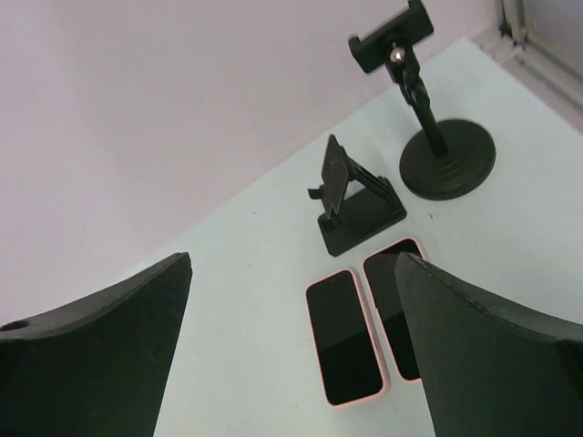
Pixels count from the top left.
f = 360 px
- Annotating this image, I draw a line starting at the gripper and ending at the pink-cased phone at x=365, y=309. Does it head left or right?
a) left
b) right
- b
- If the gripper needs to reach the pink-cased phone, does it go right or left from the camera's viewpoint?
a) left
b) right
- b
